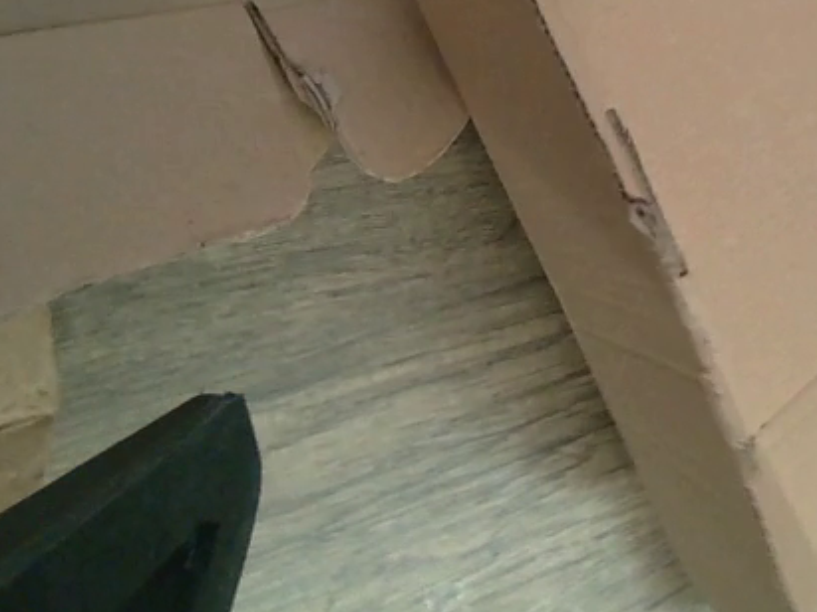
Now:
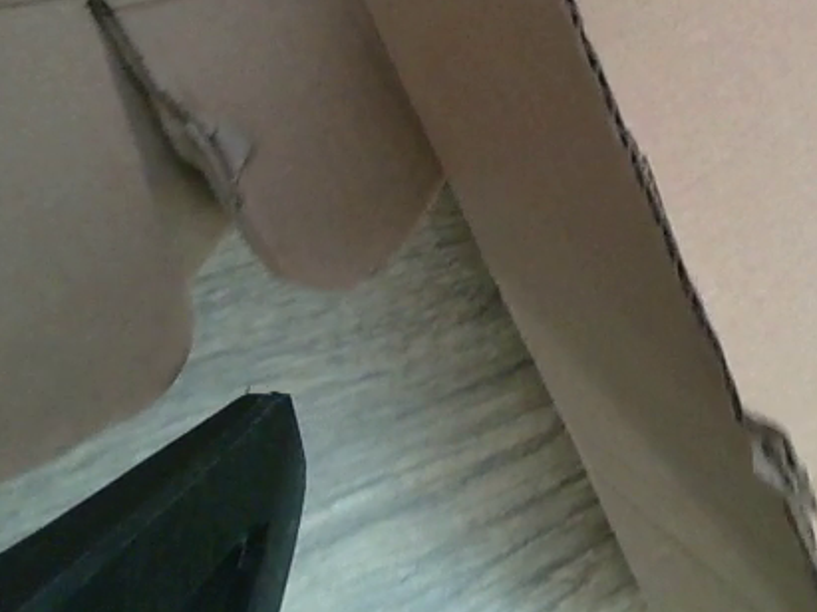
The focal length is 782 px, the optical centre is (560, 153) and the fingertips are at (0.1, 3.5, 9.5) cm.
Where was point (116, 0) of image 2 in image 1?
[261, 4]
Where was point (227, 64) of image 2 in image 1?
[329, 44]
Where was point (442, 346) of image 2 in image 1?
[472, 260]
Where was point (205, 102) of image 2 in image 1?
[315, 65]
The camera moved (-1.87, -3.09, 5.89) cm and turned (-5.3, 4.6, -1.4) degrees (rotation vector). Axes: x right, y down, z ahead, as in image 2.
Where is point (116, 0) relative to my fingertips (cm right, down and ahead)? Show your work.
In image 1: (261, 4)
Lens distortion: small
With the camera's turn undone = (261, 4) rotated by (5.3, -4.6, 1.4) degrees = (183, -88)
Parallax in y = -88 - 0 = -88 px
Pixels from centre = -88 - 153 = -241 px
Depth = (focal length * move down - pixels from centre * move ahead) / parallax = (782 * (-3.09) - (-241) * 5.89) / (-88) = (-2416.38 - (-1419.49)) / (-88) = -996.89 / (-88) = 11.3 cm
Right of the camera = (x - centre x) * depth / focal length = (116 - 560) * 11.3 / 782 = -6.4 cm
Down from the camera = (y - centre y) * depth / focal length = (0 - 153) * 11.3 / 782 = -2.2 cm
From the fingertips = (right, down, depth) - fingertips = (-6.4, -2.2, 11.3) - (0.1, 3.5, 9.5) = (-6.5, -5.7, 1.8) cm
Between the fingers? no
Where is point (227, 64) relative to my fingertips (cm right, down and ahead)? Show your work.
In image 1: (329, 44)
Lens distortion: small
With the camera's turn undone = (329, 44) rotated by (5.3, -4.6, 1.4) degrees = (258, -42)
Parallax in y = -42 - 64 = -106 px
Pixels from centre = -42 - 153 = -195 px
Depth = (focal length * move down - pixels from centre * move ahead) / parallax = (782 * (-3.09) - (-195) * 5.89) / (-106) = (-2416.38 - (-1148.55)) / (-106) = -1267.83 / (-106) = 12.0 cm
Right of the camera = (x - centre x) * depth / focal length = (227 - 560) * 12.0 / 782 = -5.1 cm
Down from the camera = (y - centre y) * depth / focal length = (64 - 153) * 12.0 / 782 = -1.4 cm
From the fingertips = (right, down, depth) - fingertips = (-5.1, -1.4, 12.0) - (0.1, 3.5, 9.5) = (-5.2, -4.9, 2.5) cm
Between the fingers? no
